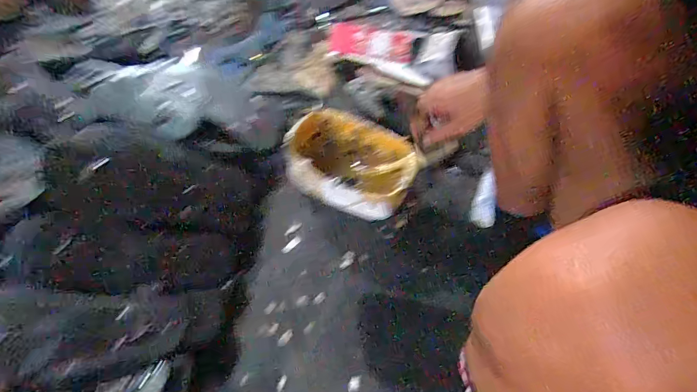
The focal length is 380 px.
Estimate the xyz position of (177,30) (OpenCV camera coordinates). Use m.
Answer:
(-0.390, -0.378, 0.871)

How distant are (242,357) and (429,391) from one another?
24.8cm

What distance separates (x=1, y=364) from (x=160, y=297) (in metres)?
0.162

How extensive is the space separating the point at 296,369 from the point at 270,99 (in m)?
0.472

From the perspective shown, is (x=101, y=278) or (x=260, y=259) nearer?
(x=101, y=278)

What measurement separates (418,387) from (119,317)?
38.7 cm

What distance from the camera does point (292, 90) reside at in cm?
74.5

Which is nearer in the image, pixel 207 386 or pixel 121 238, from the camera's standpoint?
pixel 207 386

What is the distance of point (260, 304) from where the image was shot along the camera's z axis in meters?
0.543

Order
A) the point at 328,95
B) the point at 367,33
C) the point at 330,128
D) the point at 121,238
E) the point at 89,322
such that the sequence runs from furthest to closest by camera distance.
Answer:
the point at 367,33 > the point at 328,95 > the point at 330,128 > the point at 121,238 > the point at 89,322

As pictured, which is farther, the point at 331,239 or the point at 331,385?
the point at 331,239

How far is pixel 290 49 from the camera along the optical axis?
2.795ft

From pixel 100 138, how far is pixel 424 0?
2.625 feet

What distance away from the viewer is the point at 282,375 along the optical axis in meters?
0.501

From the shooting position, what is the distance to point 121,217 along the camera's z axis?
52.9 cm

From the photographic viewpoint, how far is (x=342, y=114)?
63.1 centimetres

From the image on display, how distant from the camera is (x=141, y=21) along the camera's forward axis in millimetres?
822

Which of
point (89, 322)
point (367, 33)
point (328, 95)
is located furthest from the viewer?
point (367, 33)

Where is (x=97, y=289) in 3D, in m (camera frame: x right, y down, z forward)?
(-0.314, 0.117, 0.476)

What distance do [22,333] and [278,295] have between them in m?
0.289

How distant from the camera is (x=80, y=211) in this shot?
499 millimetres

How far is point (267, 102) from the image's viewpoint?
0.712 m

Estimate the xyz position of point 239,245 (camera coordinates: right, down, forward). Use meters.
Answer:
(-0.167, 0.076, 0.585)
